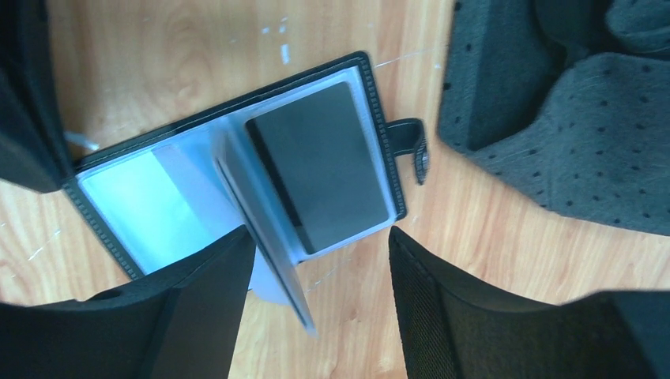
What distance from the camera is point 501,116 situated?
20.5 centimetres

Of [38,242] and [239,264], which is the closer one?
[239,264]

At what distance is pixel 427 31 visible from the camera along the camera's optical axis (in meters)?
0.177

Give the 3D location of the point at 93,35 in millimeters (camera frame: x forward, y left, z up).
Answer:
(139, 99, 63)

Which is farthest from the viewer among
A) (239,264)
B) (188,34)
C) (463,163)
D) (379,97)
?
(463,163)

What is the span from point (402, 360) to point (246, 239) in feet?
0.684

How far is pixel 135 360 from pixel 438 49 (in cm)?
18.5

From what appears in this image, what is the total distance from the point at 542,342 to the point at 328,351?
230 mm

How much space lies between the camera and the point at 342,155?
0.183m

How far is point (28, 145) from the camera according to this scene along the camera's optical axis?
11.6cm

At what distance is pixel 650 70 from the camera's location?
0.560ft

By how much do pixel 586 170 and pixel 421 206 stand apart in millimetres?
125

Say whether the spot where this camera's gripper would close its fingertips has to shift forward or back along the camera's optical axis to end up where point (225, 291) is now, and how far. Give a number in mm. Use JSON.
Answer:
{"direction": "back", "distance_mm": 41}

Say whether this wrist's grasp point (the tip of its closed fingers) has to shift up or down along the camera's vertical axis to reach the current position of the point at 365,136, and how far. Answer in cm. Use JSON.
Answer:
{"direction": "up", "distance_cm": 4.7}

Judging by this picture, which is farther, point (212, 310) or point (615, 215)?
point (615, 215)

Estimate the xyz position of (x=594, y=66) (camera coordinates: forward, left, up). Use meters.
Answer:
(0.191, -0.149, 0.069)

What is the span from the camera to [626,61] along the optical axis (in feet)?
0.585

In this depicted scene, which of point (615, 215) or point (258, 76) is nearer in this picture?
point (258, 76)

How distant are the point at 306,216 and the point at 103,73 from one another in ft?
0.381

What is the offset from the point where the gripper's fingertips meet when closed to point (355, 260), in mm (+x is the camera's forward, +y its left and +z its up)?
(73, -22, -29)

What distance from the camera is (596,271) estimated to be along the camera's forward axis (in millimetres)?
302

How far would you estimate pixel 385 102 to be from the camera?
18.5cm

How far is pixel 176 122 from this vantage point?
0.522 ft

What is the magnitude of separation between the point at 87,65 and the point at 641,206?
13.53 inches

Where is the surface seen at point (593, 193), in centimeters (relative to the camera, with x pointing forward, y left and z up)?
(23.6, -18.4, -0.4)

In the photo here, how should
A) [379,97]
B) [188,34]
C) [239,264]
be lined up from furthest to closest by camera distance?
[379,97], [188,34], [239,264]

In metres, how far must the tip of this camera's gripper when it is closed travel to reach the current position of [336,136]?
0.055
